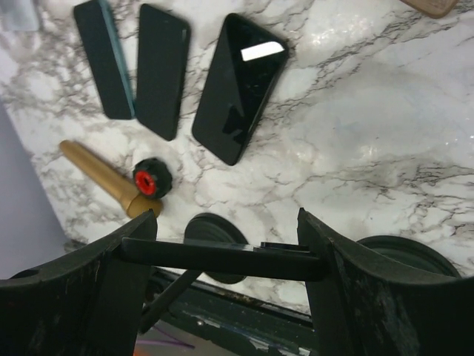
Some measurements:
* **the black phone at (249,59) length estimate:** 0.14 m
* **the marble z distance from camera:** 0.25 m
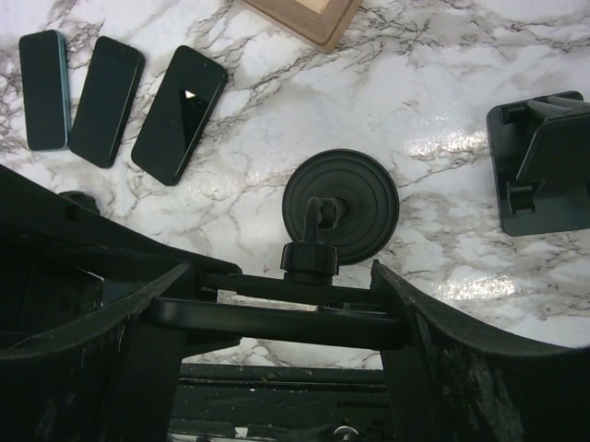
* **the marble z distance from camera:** 0.34 m
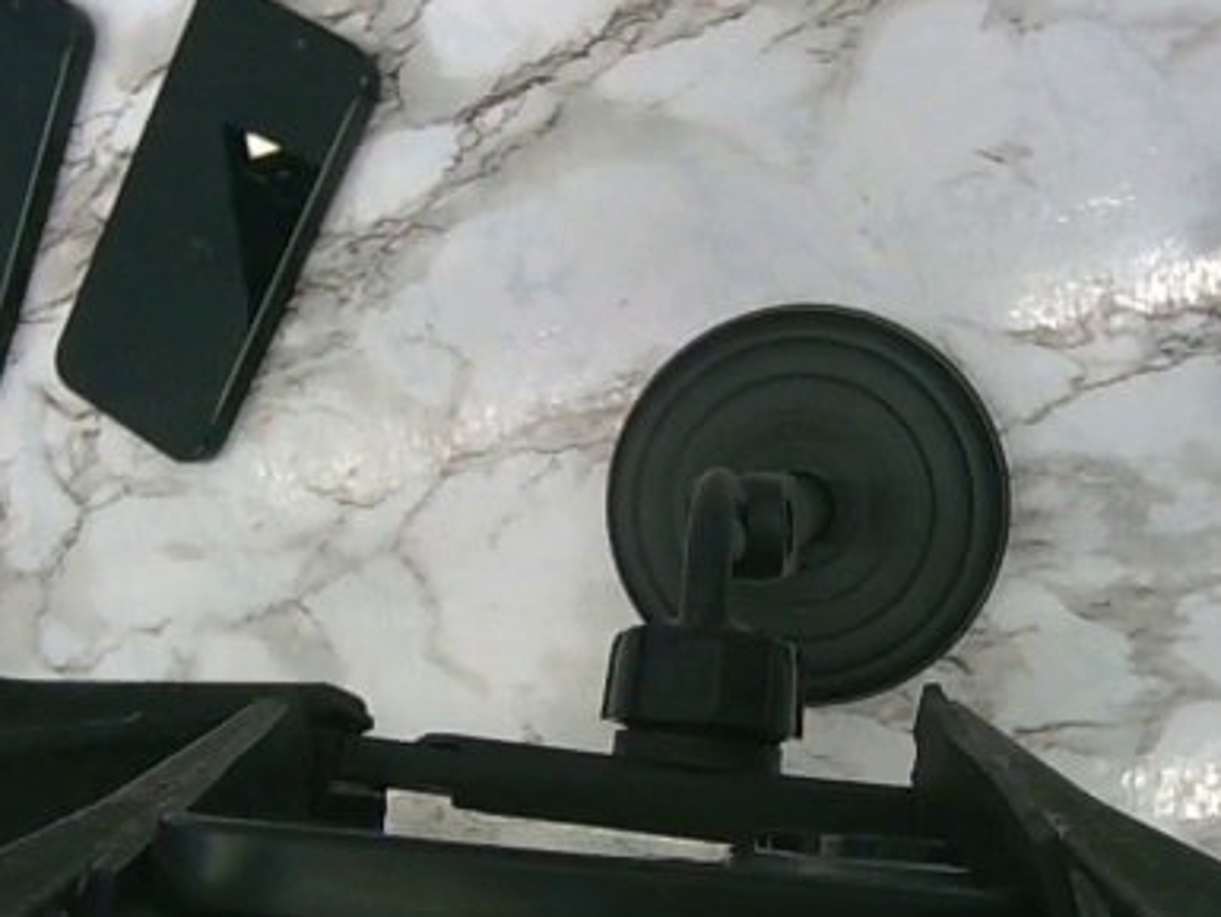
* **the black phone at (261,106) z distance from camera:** 0.39 m
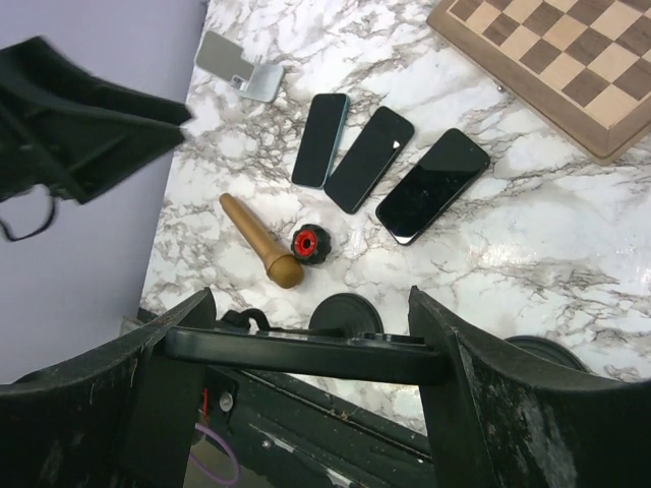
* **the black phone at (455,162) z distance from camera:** 0.47 m
